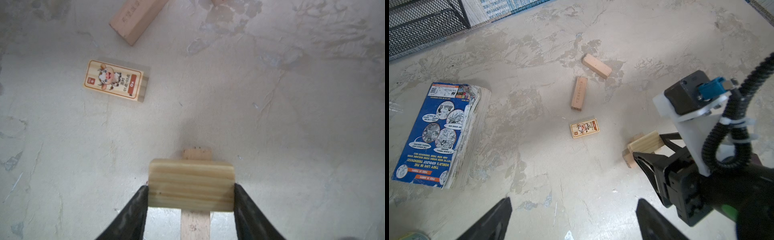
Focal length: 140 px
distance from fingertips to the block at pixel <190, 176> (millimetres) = 12
